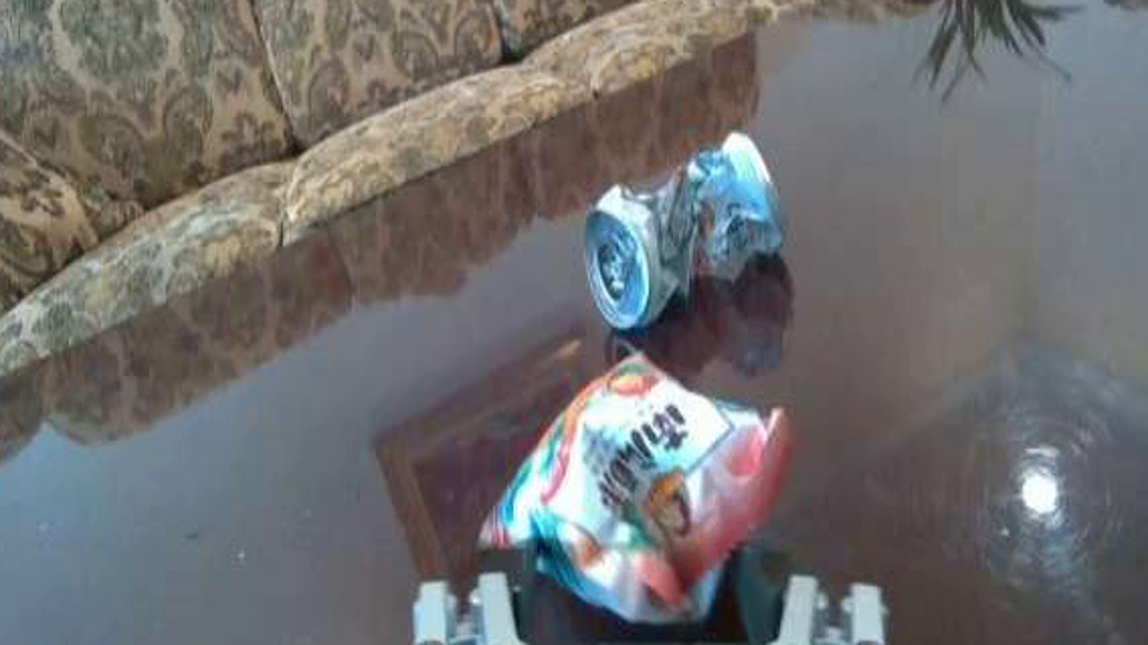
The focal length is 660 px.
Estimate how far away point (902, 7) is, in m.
0.736
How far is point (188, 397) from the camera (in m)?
0.482
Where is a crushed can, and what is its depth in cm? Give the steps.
Pixel: (682, 227)
Endpoints: (588, 278), (774, 185)
Span in the image = √((774 − 588)² + (278 − 185)²) = 208 px
Actual span ≈ 11.7 cm
Depth = focal length × actual span / span in the image = 660 × 11.7 / 208 = 37.1 cm
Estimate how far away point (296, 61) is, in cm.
146.9
